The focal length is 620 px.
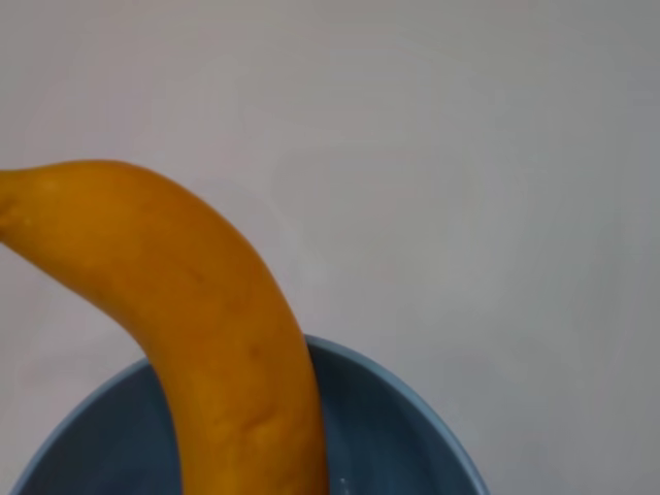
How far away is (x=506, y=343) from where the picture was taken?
262mm

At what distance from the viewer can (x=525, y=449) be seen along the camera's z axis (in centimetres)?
24.1

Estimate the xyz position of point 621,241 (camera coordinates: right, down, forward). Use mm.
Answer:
(126, -3, 280)

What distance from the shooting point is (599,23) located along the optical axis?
0.351m

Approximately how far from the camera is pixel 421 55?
1.183 ft

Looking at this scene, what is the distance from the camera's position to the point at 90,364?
0.937 ft

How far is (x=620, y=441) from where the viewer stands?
0.238 metres

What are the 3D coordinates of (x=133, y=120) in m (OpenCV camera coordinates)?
(-0.119, -0.076, 0.369)

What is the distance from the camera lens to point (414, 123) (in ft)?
1.093

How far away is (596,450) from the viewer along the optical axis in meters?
0.237

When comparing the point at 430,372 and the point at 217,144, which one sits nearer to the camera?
the point at 430,372

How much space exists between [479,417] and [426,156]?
135mm

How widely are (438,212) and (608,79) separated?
0.393 ft

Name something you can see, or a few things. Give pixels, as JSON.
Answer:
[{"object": "banana", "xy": [206, 309]}, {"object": "bowl", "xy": [402, 423]}]

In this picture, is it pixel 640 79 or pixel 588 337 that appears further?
pixel 640 79

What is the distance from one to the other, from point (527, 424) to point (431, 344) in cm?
4.9

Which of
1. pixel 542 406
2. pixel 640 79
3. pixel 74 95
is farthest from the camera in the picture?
pixel 74 95

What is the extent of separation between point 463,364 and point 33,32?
380 mm
